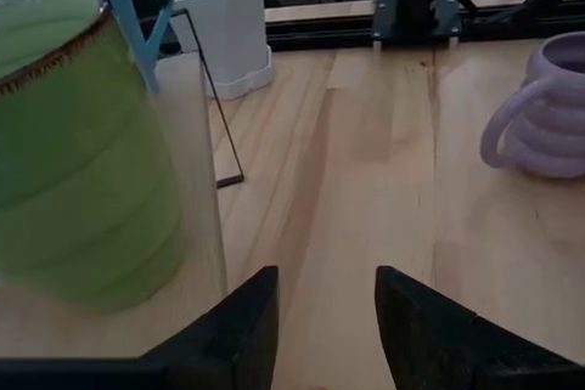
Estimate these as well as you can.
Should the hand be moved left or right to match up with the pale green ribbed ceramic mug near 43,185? left
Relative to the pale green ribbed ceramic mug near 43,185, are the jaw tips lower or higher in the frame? lower
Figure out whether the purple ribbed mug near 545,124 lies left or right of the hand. right
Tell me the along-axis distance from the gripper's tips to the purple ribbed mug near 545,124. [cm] about 24.1 centimetres
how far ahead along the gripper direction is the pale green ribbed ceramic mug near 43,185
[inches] about 0.3 inches
